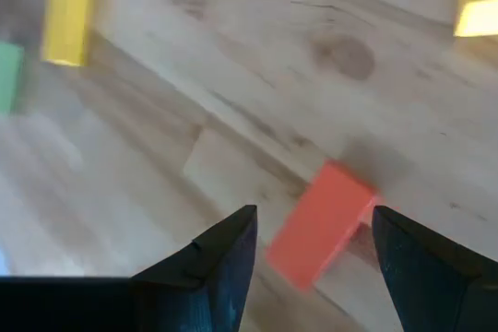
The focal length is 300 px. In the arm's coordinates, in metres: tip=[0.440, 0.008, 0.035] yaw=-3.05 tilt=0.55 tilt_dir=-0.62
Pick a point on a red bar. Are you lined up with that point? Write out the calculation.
Red bar: at (318, 234)
Going straight down, the gripper lands at: (343, 210)
Error right in the image: about -0.012 m
Error up in the image: about -0.012 m
Image right, in the arm's axes = (cos(yaw), sin(yaw)) = (cos(-3.05), sin(-3.05)) = (-0.996, -0.091)
Image up, in the arm's axes = (-sin(yaw), cos(yaw)) = (0.091, -0.996)
Move = error right * image right + error up * image up = -0.012 * (-0.996, -0.091) + (-0.012) * (0.091, -0.996) = (0.011, 0.013) m
Target = tip + move = (0.440, 0.008) + (0.011, 0.013) = (0.451, 0.021) m
Distance to move = sqrt(0.011^2 + 0.013^2) = 0.017 m
Lined up (within 0.02 m)? 0.017 < 0.02, so yes
